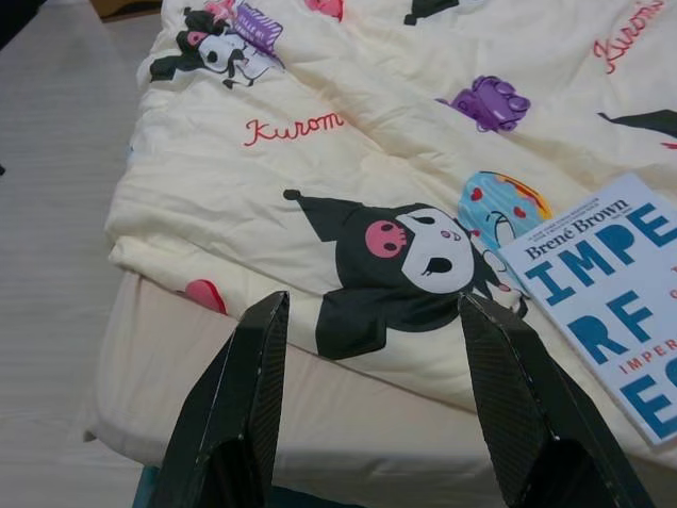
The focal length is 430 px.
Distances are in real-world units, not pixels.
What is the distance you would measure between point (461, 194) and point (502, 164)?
65mm

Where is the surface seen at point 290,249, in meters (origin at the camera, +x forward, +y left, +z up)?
(0.421, 0.046, 0.004)

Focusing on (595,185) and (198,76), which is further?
(198,76)

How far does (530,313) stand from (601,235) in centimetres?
10.1

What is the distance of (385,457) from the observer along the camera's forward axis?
0.368m

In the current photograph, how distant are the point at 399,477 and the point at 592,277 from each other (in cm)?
24.0

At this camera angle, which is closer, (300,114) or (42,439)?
(300,114)

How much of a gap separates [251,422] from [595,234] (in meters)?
0.411

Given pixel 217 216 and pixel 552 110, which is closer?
pixel 217 216

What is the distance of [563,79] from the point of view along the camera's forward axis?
0.539 meters

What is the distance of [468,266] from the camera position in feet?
1.288

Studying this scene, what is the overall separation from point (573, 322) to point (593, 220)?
0.104 metres

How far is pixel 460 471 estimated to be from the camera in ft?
1.199

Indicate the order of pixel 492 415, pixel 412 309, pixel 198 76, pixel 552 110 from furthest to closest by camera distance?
pixel 198 76
pixel 552 110
pixel 412 309
pixel 492 415

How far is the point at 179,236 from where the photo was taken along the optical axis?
1.508 feet

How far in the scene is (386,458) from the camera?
368mm

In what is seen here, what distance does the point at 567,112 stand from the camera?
507 millimetres

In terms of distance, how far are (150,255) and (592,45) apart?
0.601m

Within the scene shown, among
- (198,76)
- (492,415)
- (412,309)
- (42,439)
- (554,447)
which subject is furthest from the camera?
(42,439)

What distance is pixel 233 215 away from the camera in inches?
17.63

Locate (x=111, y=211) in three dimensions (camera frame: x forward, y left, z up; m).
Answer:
(0.500, 0.260, 0.049)

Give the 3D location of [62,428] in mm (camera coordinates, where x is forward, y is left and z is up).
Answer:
(813, 512, -324)

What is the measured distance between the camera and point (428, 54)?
569 millimetres
